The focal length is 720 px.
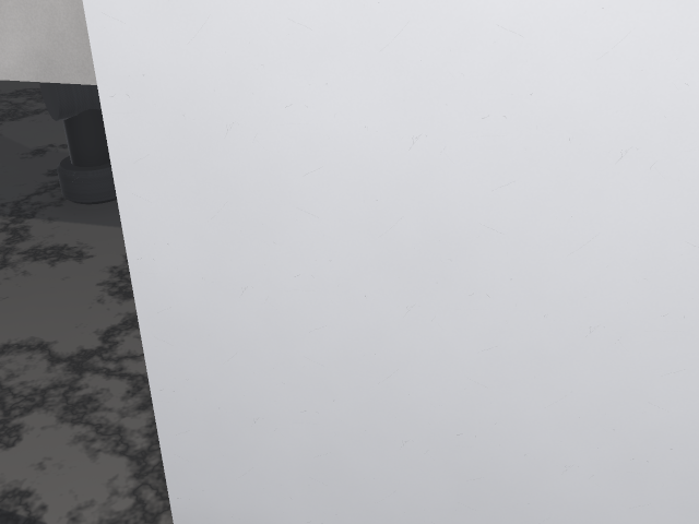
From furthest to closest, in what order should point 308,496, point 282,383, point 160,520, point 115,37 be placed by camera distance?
point 160,520 → point 308,496 → point 282,383 → point 115,37

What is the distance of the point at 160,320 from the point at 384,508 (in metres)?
0.119

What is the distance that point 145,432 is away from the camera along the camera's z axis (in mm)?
411

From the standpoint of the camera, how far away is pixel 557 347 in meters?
0.240

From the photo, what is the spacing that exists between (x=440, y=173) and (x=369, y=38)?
46 millimetres

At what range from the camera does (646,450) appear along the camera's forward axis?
251 mm

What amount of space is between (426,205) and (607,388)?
0.292ft

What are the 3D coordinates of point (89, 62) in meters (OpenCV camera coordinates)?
(-0.095, -0.072, 0.260)

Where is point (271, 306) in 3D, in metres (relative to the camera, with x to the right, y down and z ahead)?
(-0.028, 0.016, 0.259)

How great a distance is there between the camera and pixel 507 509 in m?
0.278

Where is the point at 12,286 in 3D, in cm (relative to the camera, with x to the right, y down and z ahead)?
(-26.5, 1.9, 56.3)

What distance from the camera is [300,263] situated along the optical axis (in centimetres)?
24.8

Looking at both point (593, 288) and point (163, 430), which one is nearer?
point (593, 288)

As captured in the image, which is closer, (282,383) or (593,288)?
(593,288)

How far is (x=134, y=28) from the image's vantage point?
22.2cm

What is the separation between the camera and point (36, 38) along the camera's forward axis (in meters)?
0.260

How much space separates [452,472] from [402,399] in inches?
1.49

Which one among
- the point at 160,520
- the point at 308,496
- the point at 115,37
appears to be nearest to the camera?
the point at 115,37

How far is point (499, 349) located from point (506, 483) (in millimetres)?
61

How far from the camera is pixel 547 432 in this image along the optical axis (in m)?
0.257

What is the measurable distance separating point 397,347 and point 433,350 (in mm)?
13

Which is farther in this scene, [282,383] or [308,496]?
[308,496]

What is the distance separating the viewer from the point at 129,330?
50.6 cm
